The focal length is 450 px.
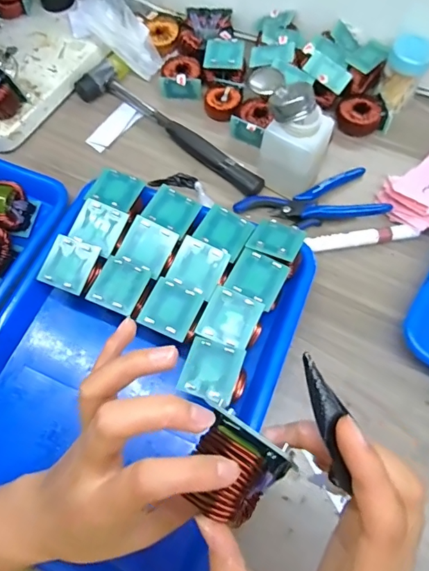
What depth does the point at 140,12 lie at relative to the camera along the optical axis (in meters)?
0.587

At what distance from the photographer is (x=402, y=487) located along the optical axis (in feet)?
0.567

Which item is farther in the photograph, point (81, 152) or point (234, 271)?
point (81, 152)

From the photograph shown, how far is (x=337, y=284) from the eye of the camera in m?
0.440

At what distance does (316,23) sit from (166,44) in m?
0.187

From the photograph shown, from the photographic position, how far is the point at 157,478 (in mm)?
180

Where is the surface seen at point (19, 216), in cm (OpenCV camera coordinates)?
(-20.3, -7.1, 45.0)

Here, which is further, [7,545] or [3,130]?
[3,130]

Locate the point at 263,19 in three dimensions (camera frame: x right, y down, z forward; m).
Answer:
(0.060, -0.330, 0.547)

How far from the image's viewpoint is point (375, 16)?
50.5cm

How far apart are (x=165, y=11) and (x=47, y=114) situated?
0.215 metres

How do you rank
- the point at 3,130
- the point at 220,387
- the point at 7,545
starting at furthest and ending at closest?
the point at 3,130
the point at 220,387
the point at 7,545

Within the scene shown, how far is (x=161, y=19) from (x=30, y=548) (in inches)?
23.66

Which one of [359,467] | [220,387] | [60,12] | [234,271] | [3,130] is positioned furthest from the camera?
[60,12]

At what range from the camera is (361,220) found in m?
0.474

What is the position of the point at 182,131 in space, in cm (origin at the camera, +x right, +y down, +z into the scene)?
(-3.8, -17.9, 50.9)

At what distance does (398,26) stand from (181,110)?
0.264m

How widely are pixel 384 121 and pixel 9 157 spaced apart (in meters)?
0.443

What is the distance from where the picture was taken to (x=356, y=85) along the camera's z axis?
52.5 centimetres

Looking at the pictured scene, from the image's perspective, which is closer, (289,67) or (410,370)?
(410,370)

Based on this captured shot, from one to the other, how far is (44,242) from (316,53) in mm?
367

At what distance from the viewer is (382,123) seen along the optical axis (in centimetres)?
51.8

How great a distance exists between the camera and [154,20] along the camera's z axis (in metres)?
0.576
